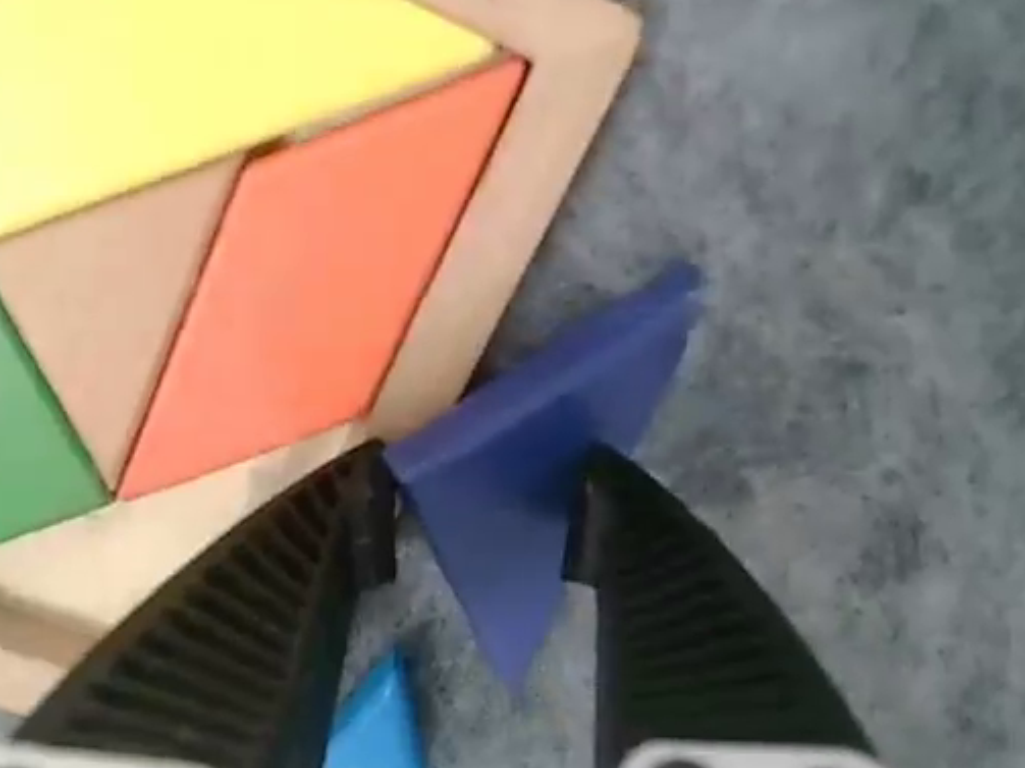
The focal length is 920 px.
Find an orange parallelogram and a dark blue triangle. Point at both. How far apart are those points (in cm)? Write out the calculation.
Orange parallelogram: at (327, 278), depth ≈ 11.3 cm
Dark blue triangle: at (530, 432), depth ≈ 11.4 cm
Gap in the image plane ≈ 3.2 cm
Depth gap = 11.4 - 11.3 = 0.1 cm
Distance = sqrt(gap in the image plane^2 + depth gap^2) = sqrt(3.2^2 + 0.1^2) = 3.2 cm
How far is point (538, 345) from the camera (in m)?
0.123
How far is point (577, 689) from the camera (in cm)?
14.1
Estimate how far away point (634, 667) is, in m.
0.089
